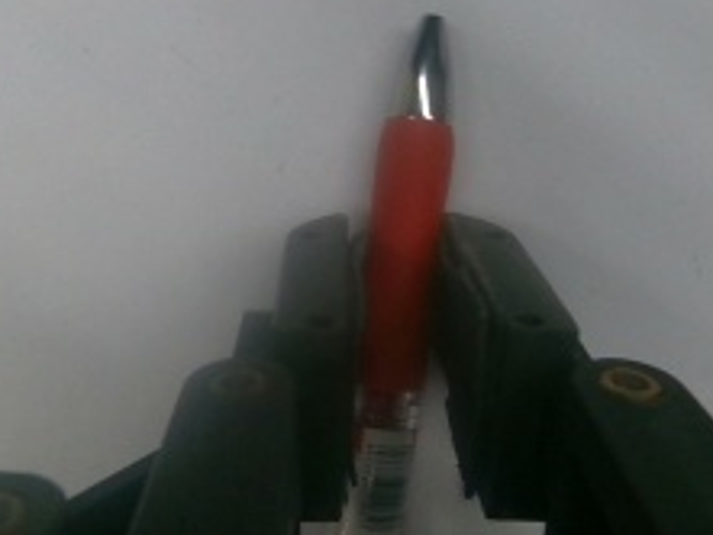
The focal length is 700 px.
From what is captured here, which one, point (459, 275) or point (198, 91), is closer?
point (459, 275)

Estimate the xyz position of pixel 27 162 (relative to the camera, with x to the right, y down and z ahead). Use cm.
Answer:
(-5.0, -1.6, 10.5)

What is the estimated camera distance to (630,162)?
11.3 centimetres

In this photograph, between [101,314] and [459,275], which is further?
[101,314]

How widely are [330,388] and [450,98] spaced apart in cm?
5.6

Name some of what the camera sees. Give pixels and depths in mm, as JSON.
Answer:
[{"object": "red pen", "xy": [408, 191], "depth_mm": 89}]

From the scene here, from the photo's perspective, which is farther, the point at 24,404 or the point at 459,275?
the point at 24,404

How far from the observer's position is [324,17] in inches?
4.23

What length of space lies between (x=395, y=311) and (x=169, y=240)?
39mm

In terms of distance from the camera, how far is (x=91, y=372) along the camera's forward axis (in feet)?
0.352

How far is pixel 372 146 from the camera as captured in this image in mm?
109

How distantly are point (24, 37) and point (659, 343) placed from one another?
0.363 feet

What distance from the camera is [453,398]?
3.41 inches

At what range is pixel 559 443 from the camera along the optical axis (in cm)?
7.3

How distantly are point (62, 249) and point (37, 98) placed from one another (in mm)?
23

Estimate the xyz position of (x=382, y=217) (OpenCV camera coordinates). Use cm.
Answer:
(0.3, -0.6, 9.1)

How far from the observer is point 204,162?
10.7cm

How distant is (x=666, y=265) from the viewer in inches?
4.52
